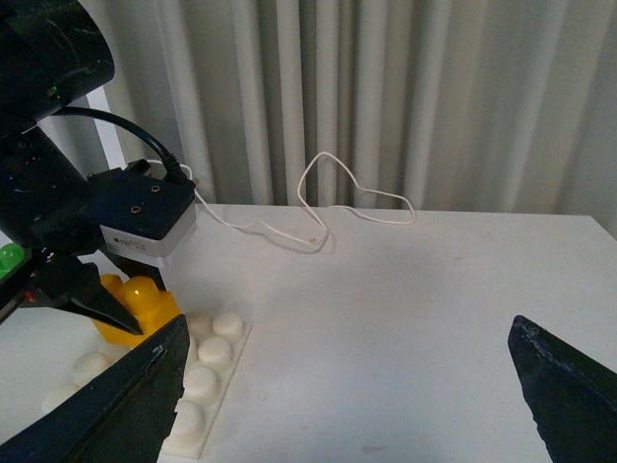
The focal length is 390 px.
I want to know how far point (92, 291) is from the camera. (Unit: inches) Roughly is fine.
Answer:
About 9 inches.
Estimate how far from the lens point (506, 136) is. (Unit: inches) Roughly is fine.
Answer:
Depth: 21 inches.
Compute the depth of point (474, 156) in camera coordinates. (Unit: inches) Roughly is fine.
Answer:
23 inches or so.
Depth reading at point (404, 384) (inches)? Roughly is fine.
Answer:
Around 12 inches.
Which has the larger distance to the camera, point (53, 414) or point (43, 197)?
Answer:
Point (43, 197) is the more distant one.
